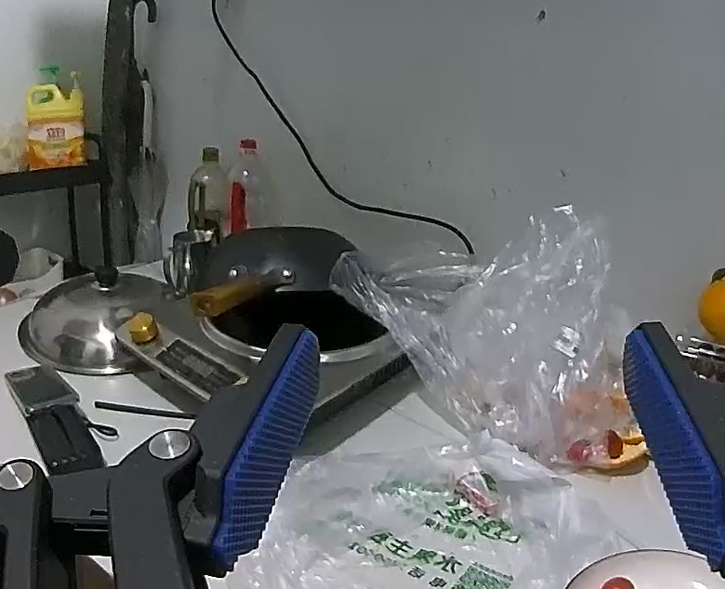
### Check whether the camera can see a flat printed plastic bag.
yes

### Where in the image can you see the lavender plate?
lavender plate not found

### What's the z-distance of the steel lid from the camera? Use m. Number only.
0.813

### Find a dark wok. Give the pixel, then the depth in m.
(292, 296), 0.799 m

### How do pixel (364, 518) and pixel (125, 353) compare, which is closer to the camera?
pixel (364, 518)

